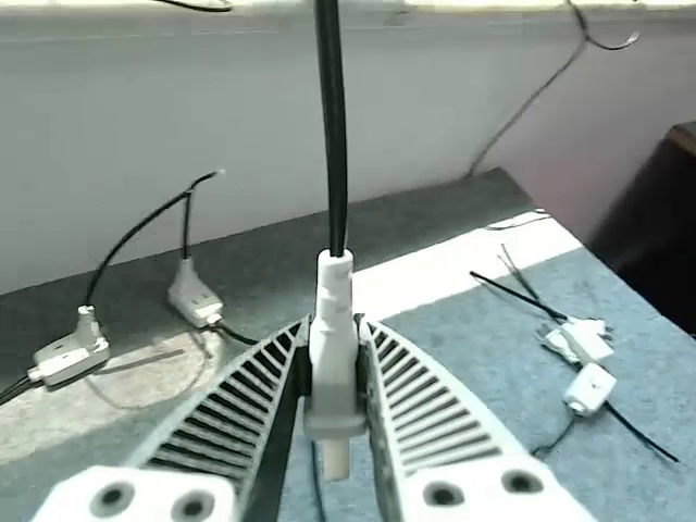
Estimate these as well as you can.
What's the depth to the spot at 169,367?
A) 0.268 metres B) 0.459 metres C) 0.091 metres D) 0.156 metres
B
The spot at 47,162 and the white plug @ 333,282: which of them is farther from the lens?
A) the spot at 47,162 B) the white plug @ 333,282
A
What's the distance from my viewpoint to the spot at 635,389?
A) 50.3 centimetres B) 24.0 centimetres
A
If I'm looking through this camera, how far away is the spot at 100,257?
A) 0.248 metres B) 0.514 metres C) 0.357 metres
B
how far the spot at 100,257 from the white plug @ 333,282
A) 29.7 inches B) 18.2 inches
B
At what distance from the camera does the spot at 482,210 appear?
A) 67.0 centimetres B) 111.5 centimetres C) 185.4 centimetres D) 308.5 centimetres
A
